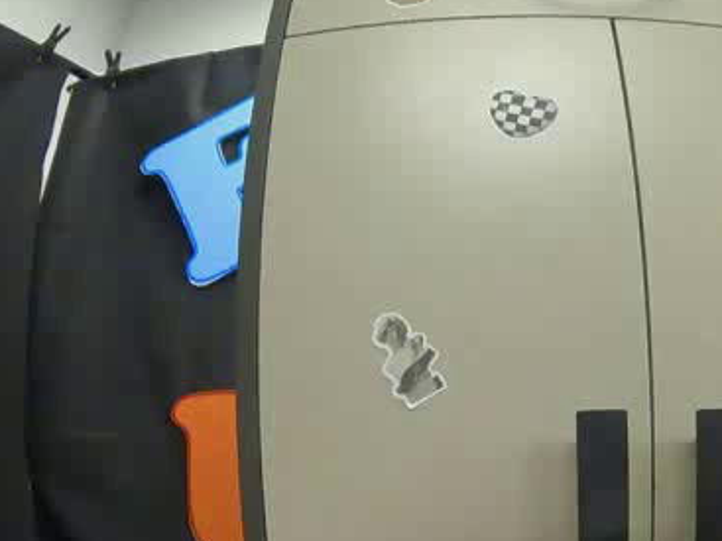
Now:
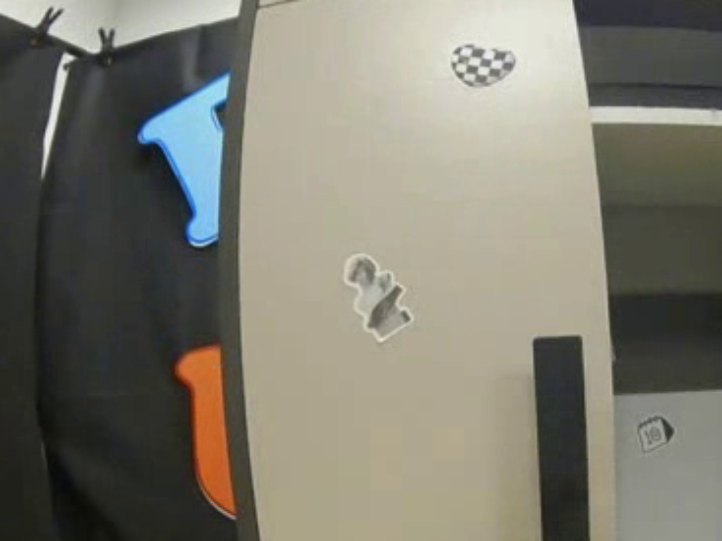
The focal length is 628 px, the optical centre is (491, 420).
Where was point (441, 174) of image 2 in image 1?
[479, 228]
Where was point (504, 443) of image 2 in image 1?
[538, 515]
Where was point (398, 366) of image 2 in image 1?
[428, 432]
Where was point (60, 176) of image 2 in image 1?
[58, 202]
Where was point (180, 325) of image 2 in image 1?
[177, 367]
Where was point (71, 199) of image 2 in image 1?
[69, 228]
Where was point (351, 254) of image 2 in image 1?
[381, 312]
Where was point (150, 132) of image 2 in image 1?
[153, 163]
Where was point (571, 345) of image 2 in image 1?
[616, 419]
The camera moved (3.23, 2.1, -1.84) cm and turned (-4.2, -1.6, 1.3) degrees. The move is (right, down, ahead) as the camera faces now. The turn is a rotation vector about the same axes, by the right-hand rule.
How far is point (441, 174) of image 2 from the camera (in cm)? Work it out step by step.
In image 1: (479, 228)
Lens distortion: too large to triangulate
Depth by eye: about 38.4 cm
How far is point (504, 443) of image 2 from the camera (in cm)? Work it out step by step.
In image 1: (538, 515)
Lens distortion: too large to triangulate
Depth by eye: about 40.0 cm
